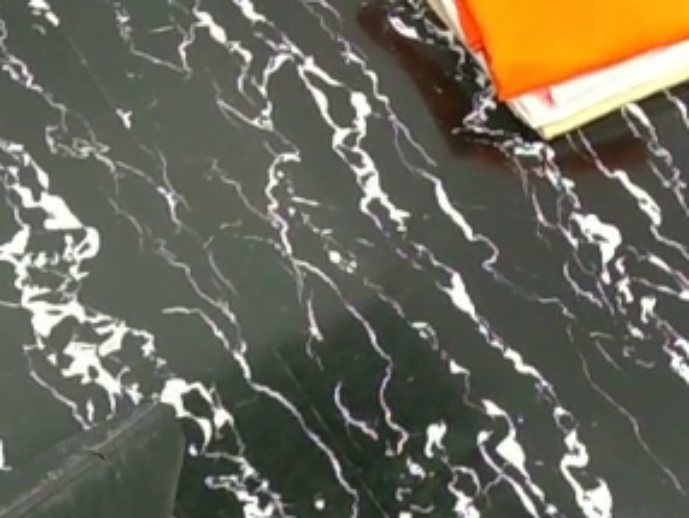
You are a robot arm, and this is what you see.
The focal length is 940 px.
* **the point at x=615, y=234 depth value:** 66.0 cm
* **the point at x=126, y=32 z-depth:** 66.9 cm
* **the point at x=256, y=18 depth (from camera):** 70.1 cm
